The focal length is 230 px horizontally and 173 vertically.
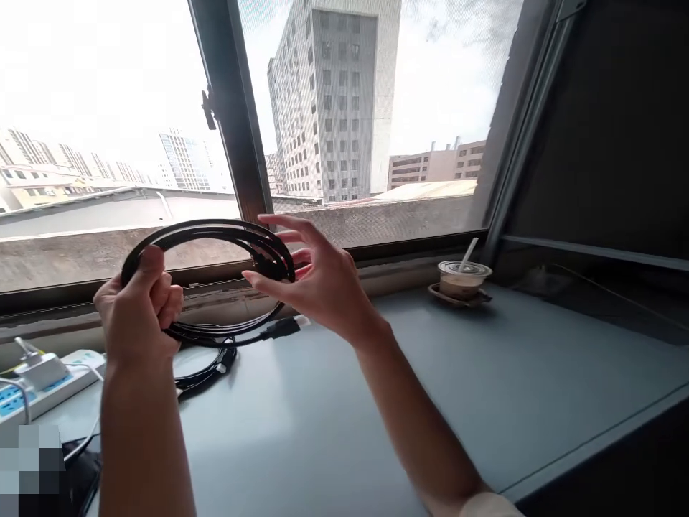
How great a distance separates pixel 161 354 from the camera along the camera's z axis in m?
0.15

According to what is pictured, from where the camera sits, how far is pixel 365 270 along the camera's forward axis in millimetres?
609

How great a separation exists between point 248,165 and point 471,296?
0.59 meters

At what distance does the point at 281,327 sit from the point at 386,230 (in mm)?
2279

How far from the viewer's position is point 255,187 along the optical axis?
0.42 m

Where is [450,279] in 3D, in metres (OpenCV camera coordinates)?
(0.232, 0.063, 0.561)

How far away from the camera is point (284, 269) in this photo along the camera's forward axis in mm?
200

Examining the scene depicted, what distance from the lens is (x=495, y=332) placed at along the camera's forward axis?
48.0cm

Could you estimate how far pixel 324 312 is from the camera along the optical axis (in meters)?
0.16

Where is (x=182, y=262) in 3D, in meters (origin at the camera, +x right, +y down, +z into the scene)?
(-1.420, 0.052, 1.760)

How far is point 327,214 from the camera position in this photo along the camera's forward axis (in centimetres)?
224.9

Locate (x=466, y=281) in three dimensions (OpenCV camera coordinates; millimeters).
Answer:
(257, 66, 549)

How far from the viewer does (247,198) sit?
0.42 meters

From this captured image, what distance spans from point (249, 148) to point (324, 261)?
0.38 meters

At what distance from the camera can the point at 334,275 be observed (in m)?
0.17
